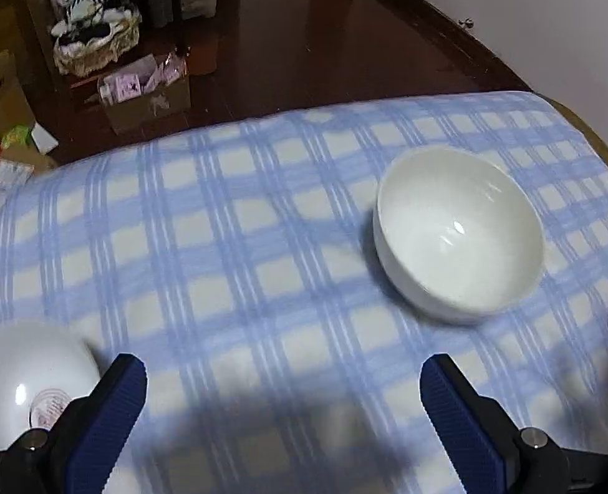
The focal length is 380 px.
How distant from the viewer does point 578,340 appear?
26.9 centimetres

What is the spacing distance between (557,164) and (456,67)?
122.7cm

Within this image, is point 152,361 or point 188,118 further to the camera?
point 188,118

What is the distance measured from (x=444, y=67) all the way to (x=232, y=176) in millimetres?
1379

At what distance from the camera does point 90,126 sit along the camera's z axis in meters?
0.92

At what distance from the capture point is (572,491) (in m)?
0.05

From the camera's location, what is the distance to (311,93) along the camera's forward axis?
1116 mm

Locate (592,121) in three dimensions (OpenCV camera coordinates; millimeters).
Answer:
(974, -424, 974)

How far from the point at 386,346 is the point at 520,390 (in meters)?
0.11

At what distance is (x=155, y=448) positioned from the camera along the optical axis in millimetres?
208

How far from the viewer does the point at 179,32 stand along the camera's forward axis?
1.05 m

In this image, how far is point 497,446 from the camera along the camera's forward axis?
0.07 metres

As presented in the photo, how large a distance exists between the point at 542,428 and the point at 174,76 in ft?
3.36

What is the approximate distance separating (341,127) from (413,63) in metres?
1.20

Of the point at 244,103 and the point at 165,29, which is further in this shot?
the point at 165,29

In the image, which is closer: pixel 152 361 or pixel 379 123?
pixel 152 361

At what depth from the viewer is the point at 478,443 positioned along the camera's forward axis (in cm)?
7.2

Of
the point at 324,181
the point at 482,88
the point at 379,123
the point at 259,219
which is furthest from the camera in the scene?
the point at 482,88

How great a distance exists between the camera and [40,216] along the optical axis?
0.28 m

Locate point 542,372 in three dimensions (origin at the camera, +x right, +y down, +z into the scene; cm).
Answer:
(19.1, 9.8, 25.2)

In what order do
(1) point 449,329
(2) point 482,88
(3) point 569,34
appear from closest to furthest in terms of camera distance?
(1) point 449,329, (3) point 569,34, (2) point 482,88

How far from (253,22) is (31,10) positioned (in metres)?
0.85

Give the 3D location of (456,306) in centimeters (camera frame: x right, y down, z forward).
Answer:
(9.3, 3.6, 22.0)
